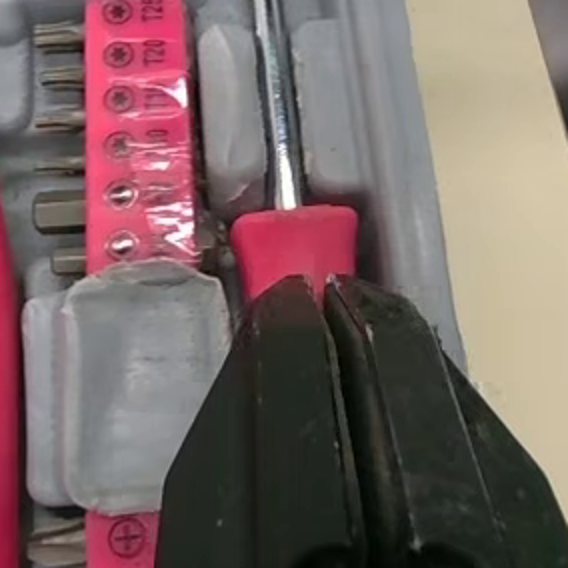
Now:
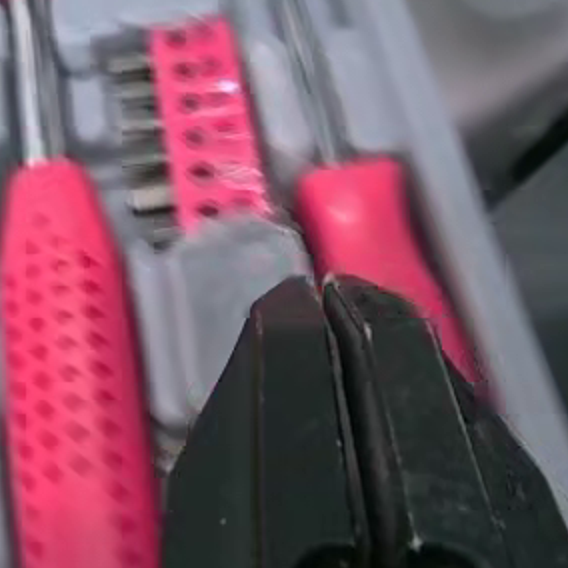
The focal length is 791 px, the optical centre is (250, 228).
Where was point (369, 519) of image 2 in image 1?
on the gripper
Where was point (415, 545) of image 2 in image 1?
on the gripper
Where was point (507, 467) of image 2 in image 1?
on the gripper
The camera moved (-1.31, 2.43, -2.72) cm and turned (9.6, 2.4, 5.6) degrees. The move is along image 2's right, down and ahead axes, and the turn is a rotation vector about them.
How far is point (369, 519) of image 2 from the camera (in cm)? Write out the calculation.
In image 1: it moves with the camera, so can't triangulate
Depth by eye ≈ 6.0 cm
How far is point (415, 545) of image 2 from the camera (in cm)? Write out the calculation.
In image 1: it moves with the camera, so can't triangulate
Depth by eye ≈ 5.6 cm
